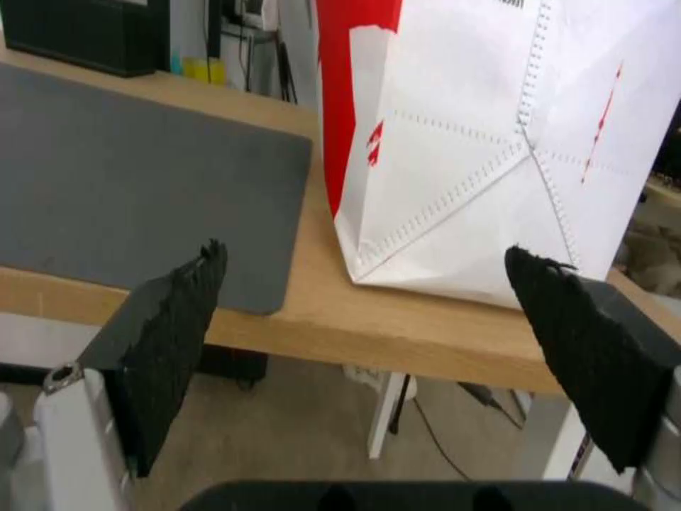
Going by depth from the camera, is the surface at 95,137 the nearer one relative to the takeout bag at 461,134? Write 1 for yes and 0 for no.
0
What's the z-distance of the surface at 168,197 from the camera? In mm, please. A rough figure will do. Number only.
306
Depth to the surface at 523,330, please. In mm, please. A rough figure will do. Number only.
239
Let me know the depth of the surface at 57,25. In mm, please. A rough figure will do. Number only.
581
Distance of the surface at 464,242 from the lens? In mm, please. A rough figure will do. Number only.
233
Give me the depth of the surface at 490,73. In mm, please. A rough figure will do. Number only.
210
